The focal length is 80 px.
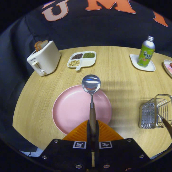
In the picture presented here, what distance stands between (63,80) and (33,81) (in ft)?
0.817

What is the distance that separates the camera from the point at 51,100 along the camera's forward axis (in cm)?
31.6

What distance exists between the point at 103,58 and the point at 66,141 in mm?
444

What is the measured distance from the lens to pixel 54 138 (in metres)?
0.215

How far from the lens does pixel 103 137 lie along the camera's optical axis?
0.076 metres

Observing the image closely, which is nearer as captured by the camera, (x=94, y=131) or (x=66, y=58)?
(x=94, y=131)

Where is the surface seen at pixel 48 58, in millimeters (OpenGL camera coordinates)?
(-197, 163, -357)

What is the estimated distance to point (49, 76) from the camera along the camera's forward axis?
1.361ft

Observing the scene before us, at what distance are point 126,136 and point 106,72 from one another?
30.0 cm

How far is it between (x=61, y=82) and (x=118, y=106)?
10.94 inches

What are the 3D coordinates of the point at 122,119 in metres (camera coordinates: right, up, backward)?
(0.115, -0.123, -0.207)

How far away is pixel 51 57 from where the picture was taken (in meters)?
0.381

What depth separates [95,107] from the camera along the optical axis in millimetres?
248

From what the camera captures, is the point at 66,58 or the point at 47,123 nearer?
the point at 47,123

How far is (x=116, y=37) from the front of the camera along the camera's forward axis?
1.518ft

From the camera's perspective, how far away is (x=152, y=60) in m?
0.321

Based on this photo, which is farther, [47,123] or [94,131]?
[47,123]
